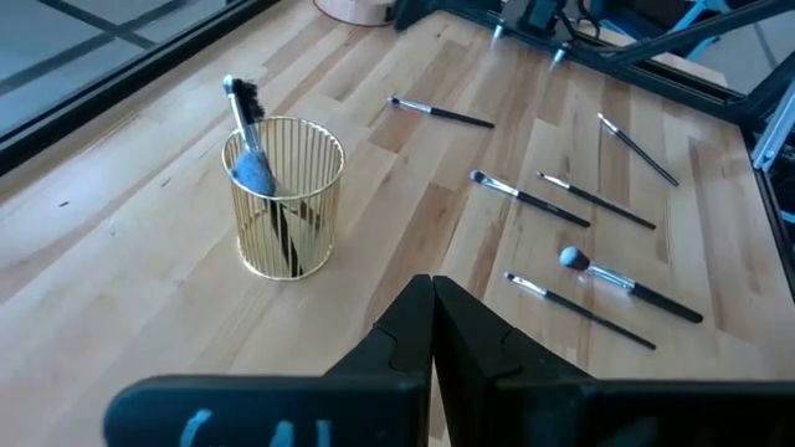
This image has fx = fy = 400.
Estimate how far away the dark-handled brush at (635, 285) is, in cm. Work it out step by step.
Real size ≈ 14.9 cm
Endpoints: (560, 252), (702, 315)
Size in pixels = √((702 − 560)² + (315 − 252)²) = 155 px
Distance from the camera = focal length × real size ÷ size in pixels = 400 × 14.9 ÷ 155 = 38.5 cm
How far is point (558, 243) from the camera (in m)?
0.412
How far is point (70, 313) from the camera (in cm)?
28.0
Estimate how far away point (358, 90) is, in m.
0.502
